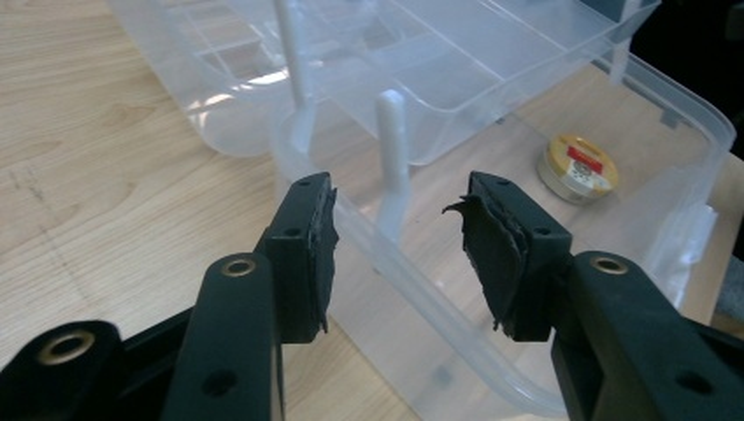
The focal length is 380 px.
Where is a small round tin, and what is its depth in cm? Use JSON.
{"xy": [578, 171], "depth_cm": 33.9}
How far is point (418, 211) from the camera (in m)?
0.300
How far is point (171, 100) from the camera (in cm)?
30.7
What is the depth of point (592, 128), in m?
0.439
